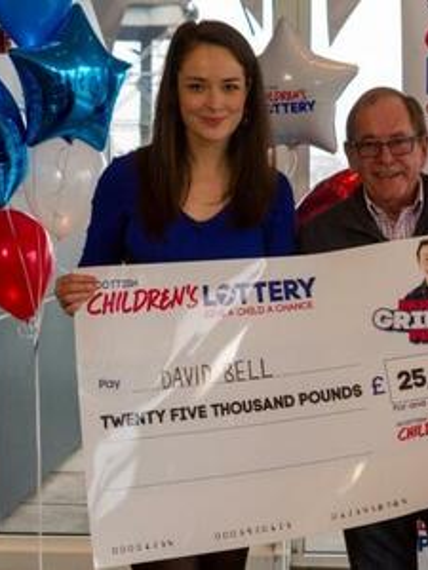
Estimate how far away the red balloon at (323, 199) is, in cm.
233.8
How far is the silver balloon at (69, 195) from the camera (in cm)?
235.2
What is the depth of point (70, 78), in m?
2.125
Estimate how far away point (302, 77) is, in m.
2.465
